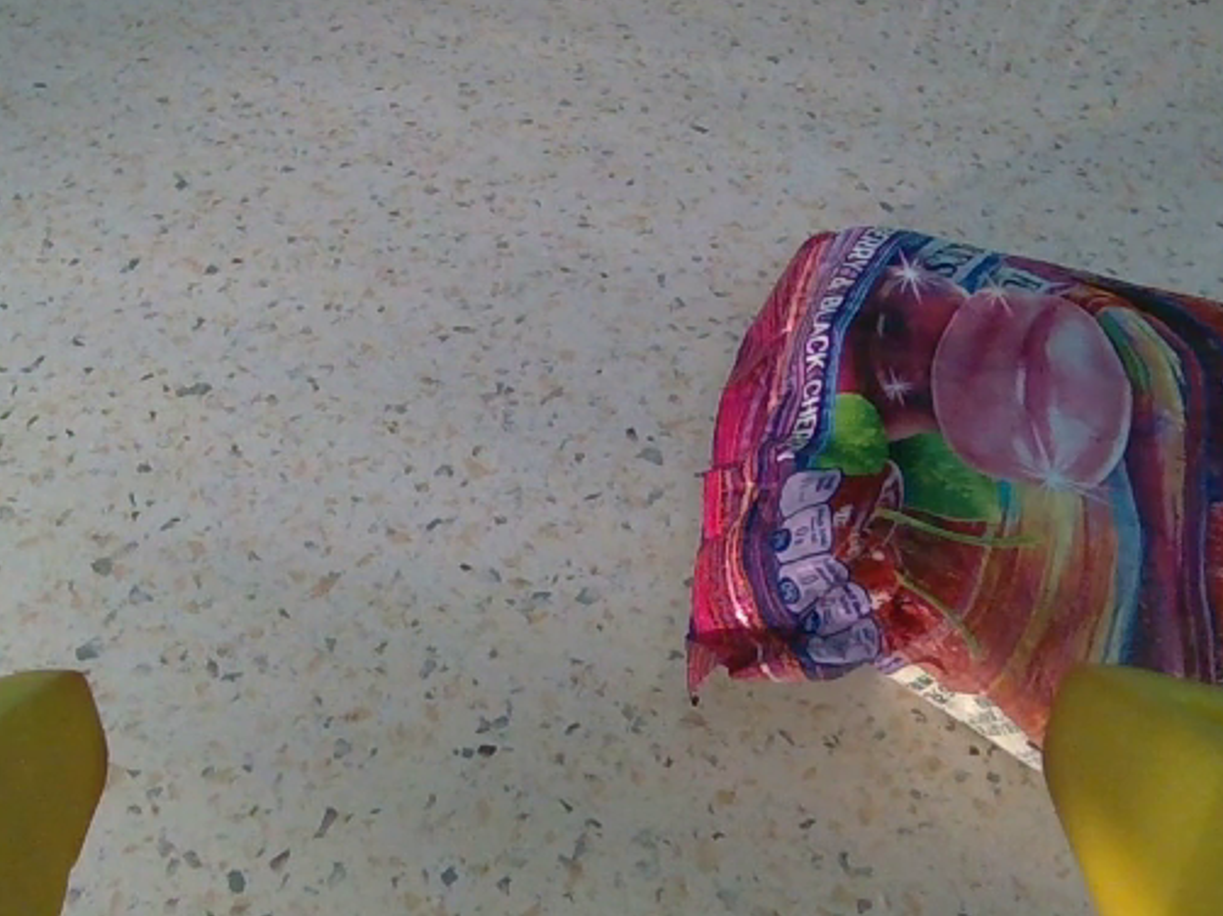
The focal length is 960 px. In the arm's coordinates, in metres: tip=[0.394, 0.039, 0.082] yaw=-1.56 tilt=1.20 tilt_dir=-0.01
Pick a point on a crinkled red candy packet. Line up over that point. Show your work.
Crinkled red candy packet: at (1000, 471)
Going straight down, the gripper lands at: (551, 905)
Gap right in the picture ≈ 0.068 m
Gap up in the picture ≈ 0.048 m
Picture right, in the arm's axes = (cos(yaw), sin(yaw)) = (cos(-1.56), sin(-1.56)) = (0.011, -1.000)
Picture up, in the arm's axes = (-sin(yaw), cos(yaw)) = (1.000, 0.011)
Move = gap right · picture right + gap up · picture up = 0.068 · (0.011, -1.000) + 0.048 · (1.000, 0.011) = (0.049, -0.067) m
New position = tip + move = (0.394, 0.039) + (0.049, -0.067) = (0.443, -0.028) m
Distance to move = √(0.049² + (-0.067)²) = 0.083 m
Lined up already (within 0.02 m)? 0.083 ≥ 0.02, so no
